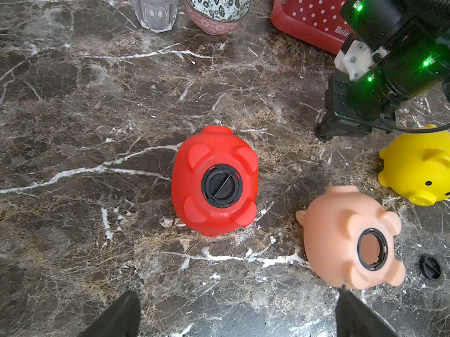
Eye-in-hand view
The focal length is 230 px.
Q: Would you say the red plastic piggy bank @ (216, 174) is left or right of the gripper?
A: left
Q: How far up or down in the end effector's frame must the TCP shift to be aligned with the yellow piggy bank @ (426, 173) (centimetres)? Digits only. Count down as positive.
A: 6.6
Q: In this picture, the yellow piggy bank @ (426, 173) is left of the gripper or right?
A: right
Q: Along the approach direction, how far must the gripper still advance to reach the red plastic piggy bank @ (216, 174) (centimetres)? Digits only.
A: 15.7
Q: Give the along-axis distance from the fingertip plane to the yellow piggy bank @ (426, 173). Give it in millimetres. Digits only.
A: 240
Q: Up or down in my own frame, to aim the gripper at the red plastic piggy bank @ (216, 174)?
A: down
